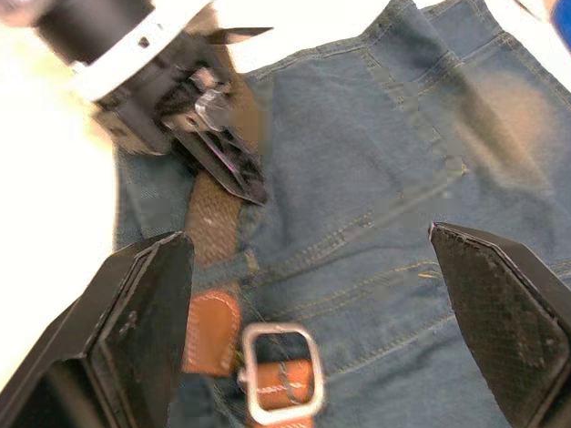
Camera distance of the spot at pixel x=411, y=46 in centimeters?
~30.9 centimetres.
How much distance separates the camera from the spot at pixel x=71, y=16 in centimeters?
~13.6 centimetres.
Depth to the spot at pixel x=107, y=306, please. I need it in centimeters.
~6.1 centimetres.
